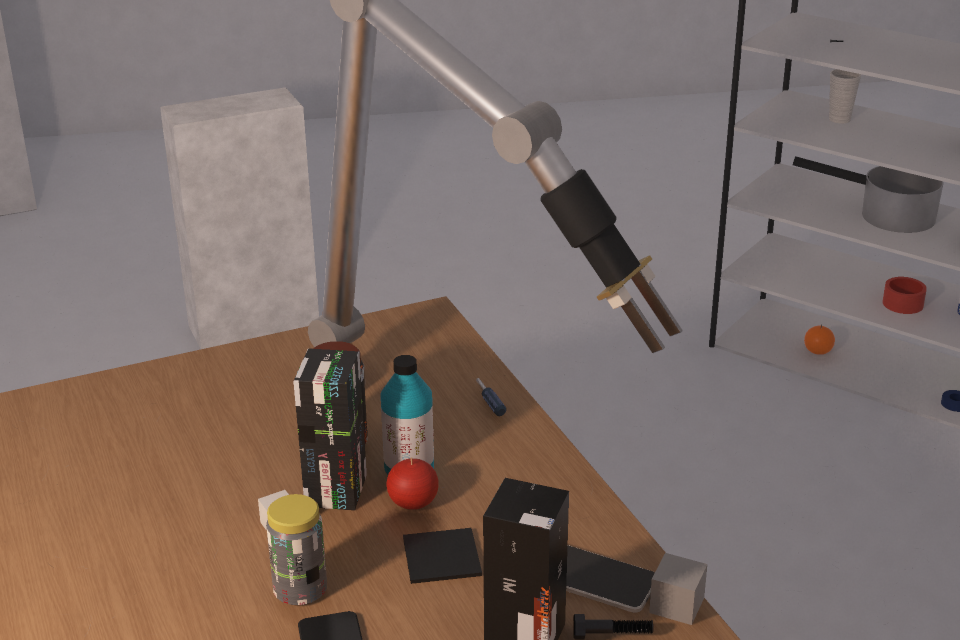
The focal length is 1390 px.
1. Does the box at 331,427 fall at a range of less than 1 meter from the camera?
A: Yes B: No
B: No
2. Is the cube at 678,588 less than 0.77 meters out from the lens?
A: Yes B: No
B: No
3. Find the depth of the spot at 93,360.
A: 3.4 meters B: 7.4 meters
A: 3.4 meters
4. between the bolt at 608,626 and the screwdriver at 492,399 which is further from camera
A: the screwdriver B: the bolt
A: the screwdriver
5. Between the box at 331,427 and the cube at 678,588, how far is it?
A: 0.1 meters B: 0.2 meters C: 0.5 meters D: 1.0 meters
C: 0.5 meters
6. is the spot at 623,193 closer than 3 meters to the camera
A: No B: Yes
A: No
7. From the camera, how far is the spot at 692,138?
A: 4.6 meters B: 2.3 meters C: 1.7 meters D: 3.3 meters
A: 4.6 meters
